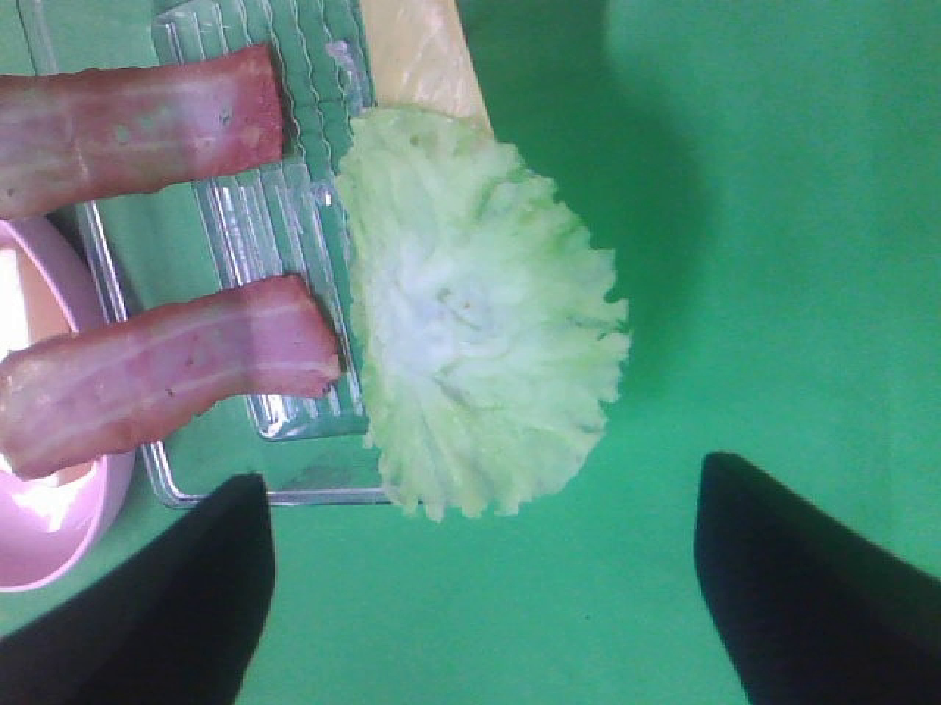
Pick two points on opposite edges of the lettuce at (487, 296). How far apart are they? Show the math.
Physical span ≈ 10.9 cm
Edge pixels: (467, 120), (513, 513)
Apparent span = √((513 − 467)² + (513 − 120)²) = 396 px
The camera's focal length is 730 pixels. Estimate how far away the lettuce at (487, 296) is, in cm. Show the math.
Depth = focal length × physical span / apparent span = 730 × 10.9 / 396 = 20.1 cm
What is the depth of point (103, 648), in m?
0.071
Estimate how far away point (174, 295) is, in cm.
31.2
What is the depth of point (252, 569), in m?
0.109
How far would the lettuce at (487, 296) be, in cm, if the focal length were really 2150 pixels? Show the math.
Depth = focal length × physical span / apparent span = 2150 × 10.9 / 396 = 59.2 cm
